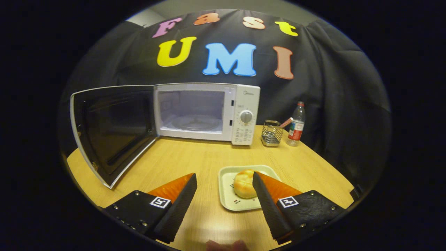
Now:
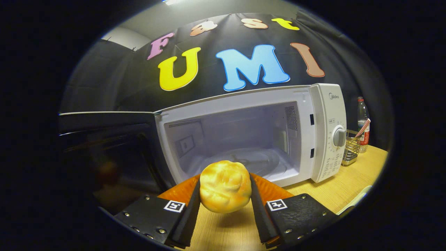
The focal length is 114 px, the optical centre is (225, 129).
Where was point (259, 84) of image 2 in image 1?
[229, 74]
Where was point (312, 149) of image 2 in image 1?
[230, 120]
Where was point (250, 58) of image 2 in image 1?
[230, 52]
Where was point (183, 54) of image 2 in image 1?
[181, 40]
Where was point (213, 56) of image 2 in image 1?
[203, 46]
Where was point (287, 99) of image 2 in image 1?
[221, 90]
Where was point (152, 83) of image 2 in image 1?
[151, 58]
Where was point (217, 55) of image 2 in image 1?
[207, 46]
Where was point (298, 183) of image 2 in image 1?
[222, 141]
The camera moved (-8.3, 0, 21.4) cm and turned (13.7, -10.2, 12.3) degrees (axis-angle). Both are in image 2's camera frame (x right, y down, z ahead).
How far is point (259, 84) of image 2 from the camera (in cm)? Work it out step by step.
In image 1: (229, 74)
Lens distortion: too large to triangulate
Depth by eye ≈ 46.5 cm
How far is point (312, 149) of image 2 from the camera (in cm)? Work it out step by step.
In image 1: (230, 120)
Lens distortion: too large to triangulate
Depth by eye ≈ 17.6 cm
